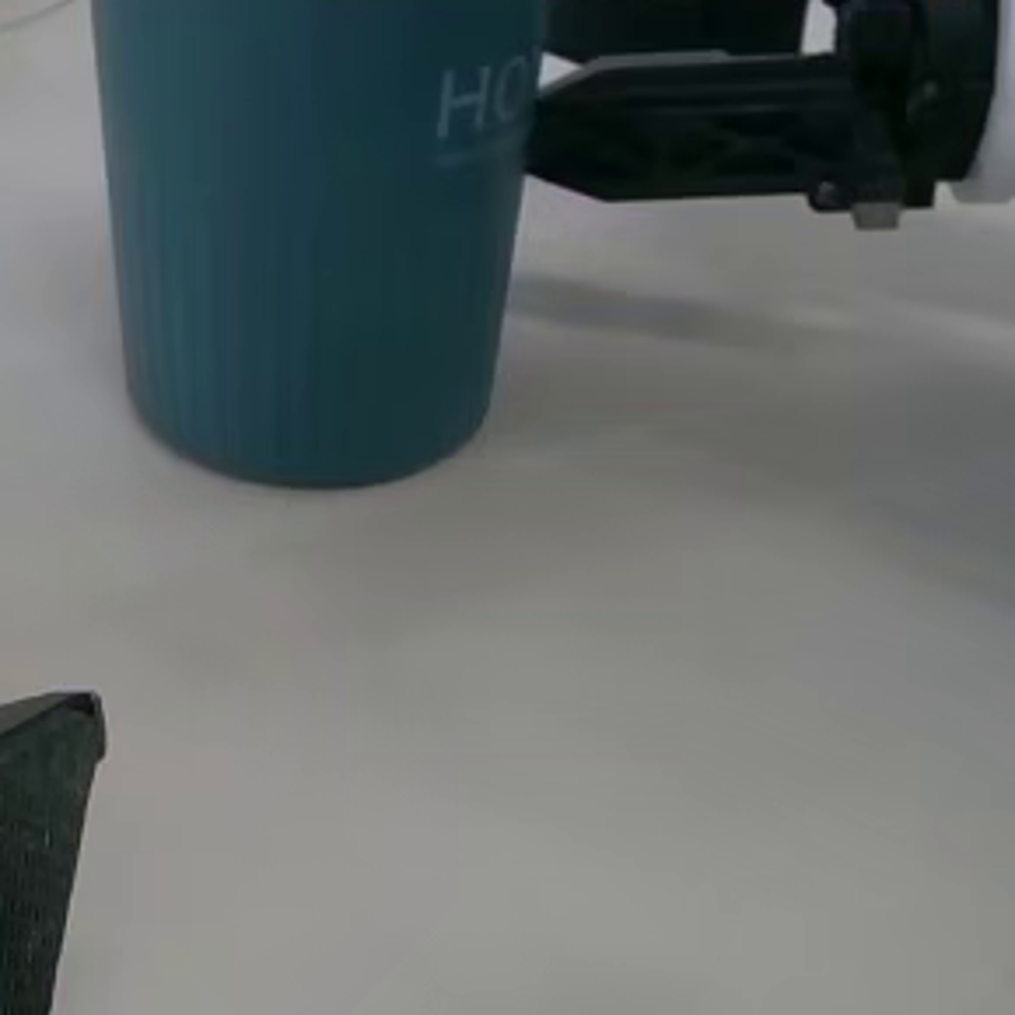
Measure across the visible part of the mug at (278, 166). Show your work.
Actual size ≈ 7.5 cm
Opposite edges: (106, 166), (523, 166)
Size in pixels = 523 - 106 = 417 px
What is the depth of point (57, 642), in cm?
23.2
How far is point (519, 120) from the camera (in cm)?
24.5
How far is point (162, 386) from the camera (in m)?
0.27
